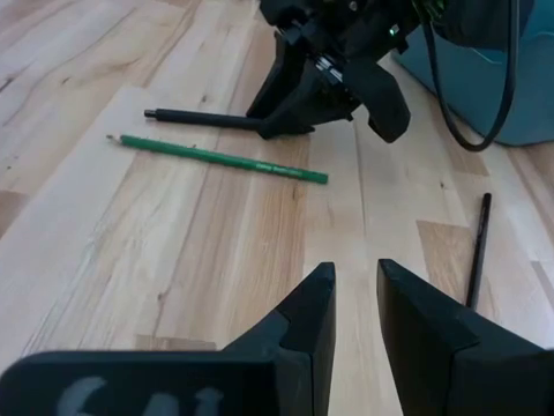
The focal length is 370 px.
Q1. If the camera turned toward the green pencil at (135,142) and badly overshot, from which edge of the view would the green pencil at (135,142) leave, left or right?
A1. right

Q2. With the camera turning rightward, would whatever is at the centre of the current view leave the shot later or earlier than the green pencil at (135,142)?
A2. later

